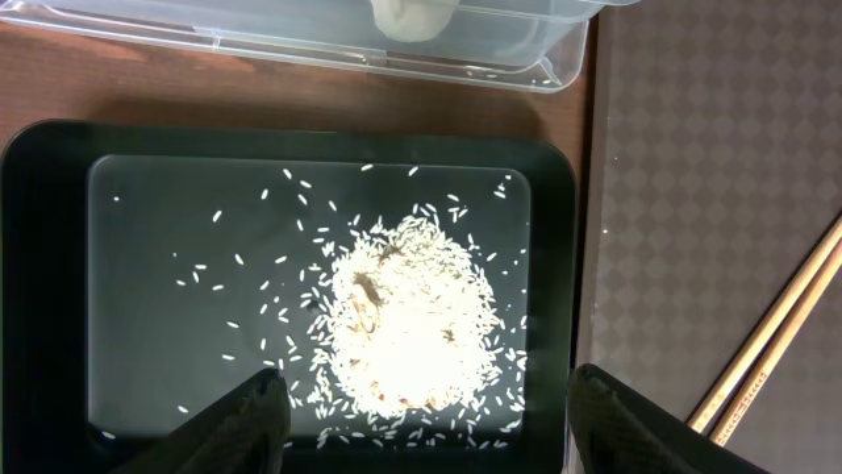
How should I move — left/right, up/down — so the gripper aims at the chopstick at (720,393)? 182 millimeters to the right, then 127 millimeters down
